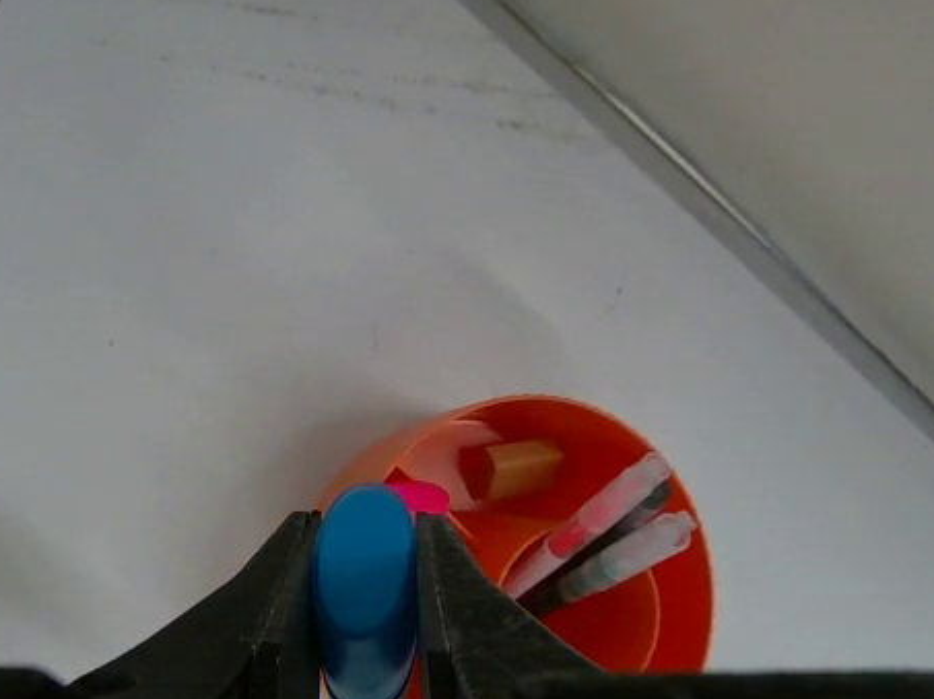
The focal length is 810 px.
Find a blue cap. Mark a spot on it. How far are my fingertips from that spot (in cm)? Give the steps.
Where the fingertips would meet: pixel (374, 528), depth ~ 14.9 cm
Blue cap: pixel (365, 557), depth ~ 11.6 cm
Forward = object depth - fingertip depth = 11.6 - 14.9 = -3.3 cm
Right of the fingertips ~ 0.0 cm
Down from the fingertips ~ 0.1 cm
Straight-line distance = sqrt(forward**2 + right**2 + down**2) = sqrt((-3.3)**2 + 0.0**2 + 0.1**2) = 3.3 cm
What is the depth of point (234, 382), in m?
0.345
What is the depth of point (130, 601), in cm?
32.6
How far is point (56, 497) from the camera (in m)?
0.319
